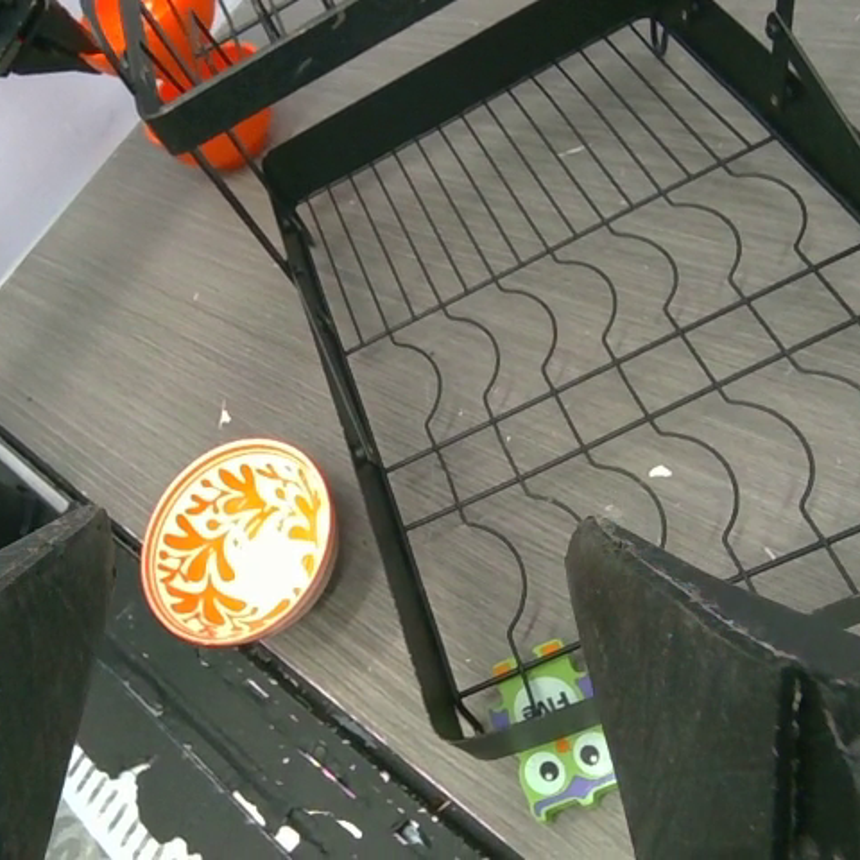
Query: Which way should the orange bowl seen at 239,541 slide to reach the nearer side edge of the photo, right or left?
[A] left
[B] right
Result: [A]
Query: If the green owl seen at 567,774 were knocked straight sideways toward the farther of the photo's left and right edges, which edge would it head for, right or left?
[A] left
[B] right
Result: [A]
